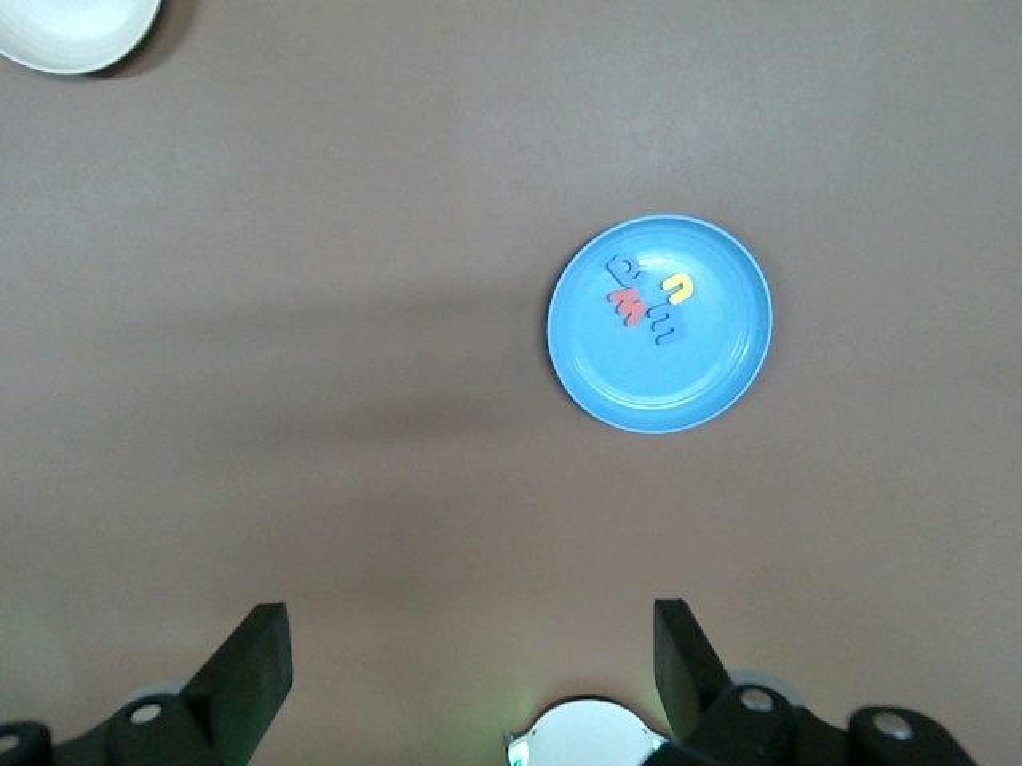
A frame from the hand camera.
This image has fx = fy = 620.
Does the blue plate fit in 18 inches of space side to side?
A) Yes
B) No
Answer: A) Yes
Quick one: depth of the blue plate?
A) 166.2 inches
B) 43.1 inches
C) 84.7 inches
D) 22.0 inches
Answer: D) 22.0 inches
